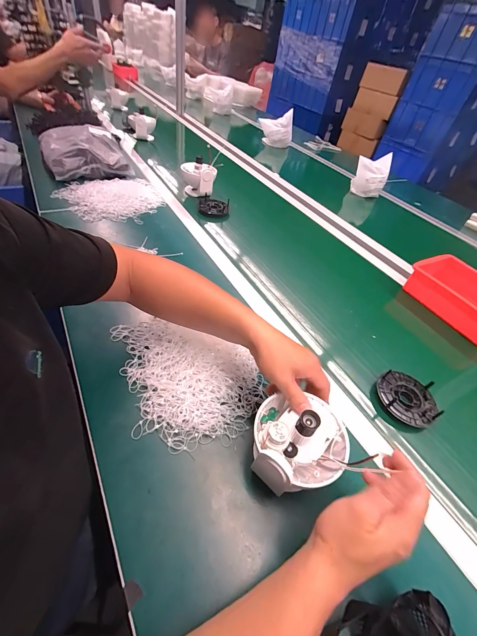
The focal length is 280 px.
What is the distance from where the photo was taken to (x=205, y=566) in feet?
1.000

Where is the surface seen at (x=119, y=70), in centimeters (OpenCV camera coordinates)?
(-90.5, -188.0, 210.7)

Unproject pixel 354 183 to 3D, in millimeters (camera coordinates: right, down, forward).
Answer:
(493, -573, 1180)

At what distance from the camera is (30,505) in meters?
0.252

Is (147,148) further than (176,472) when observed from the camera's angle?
Yes

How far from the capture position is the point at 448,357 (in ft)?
2.234

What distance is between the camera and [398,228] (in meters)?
1.274

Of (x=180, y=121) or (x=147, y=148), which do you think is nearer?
(x=147, y=148)

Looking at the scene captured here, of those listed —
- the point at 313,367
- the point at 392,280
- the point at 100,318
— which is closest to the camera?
the point at 313,367

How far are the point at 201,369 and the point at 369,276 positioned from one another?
2.013 ft

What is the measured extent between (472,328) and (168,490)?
696 mm

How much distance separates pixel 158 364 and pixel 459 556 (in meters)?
0.471

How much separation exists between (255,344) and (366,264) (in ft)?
2.031

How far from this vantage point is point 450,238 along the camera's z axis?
1.144m

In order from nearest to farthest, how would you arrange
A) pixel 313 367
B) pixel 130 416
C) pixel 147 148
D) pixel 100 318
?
pixel 313 367
pixel 130 416
pixel 100 318
pixel 147 148

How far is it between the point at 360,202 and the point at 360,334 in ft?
2.275

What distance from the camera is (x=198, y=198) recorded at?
3.052ft

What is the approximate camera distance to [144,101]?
6.322ft

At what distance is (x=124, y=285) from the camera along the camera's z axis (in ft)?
1.327

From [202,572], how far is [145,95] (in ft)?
8.285

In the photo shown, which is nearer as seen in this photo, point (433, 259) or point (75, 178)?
point (433, 259)

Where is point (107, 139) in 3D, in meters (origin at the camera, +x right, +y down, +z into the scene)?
(-0.439, -0.598, 0.929)

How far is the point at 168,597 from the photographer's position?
28.1 cm
